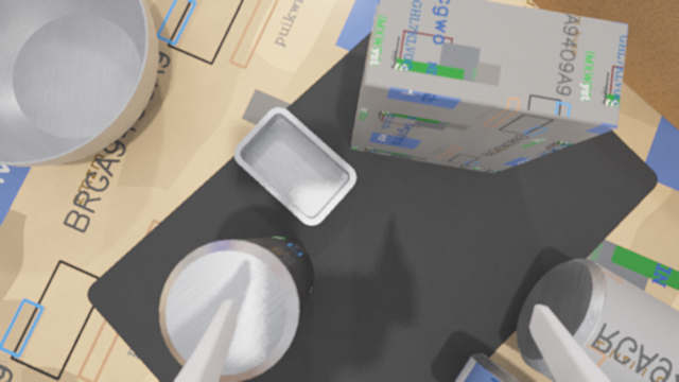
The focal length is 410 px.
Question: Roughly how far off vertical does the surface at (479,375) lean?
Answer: 13°.

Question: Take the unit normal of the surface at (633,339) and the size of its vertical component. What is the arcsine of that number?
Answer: 83°.

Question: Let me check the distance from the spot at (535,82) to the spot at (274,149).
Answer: 17.7 cm.

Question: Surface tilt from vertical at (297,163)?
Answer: 90°.

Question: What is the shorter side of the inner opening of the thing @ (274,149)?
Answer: 4.1 cm.

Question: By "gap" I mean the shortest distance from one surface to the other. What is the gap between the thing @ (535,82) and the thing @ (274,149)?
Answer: 1.2 cm.

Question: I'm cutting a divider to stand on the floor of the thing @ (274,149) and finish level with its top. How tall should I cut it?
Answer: 1.5 cm.

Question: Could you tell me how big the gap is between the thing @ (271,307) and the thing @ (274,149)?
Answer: 1.5 cm.

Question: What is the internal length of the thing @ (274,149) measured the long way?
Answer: 6.8 cm.

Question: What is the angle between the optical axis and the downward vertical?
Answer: 6°.

